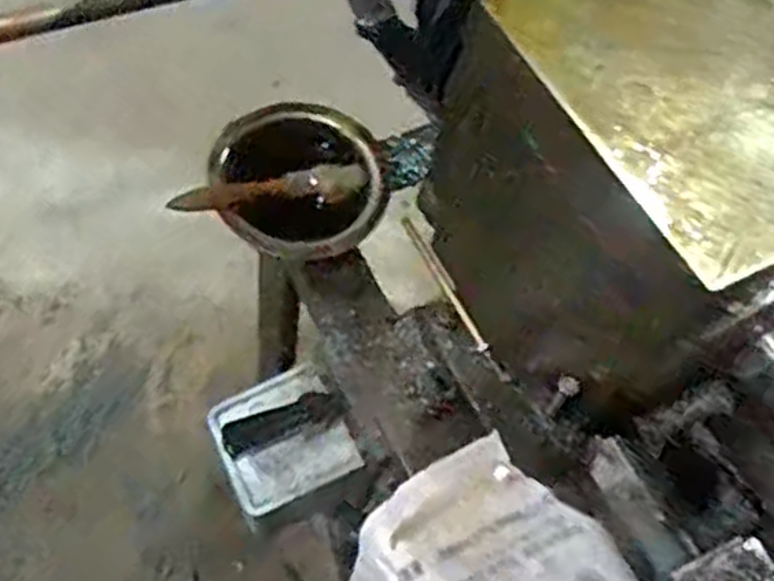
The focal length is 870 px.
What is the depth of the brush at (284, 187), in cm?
64.3
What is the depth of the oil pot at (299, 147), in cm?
66.3
